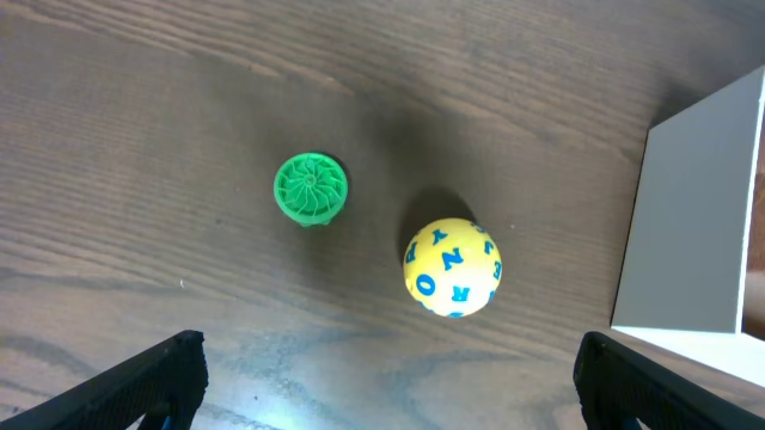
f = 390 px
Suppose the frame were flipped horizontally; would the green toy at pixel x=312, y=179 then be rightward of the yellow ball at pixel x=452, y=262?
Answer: yes
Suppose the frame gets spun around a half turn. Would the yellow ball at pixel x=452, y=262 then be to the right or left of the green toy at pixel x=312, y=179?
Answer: left
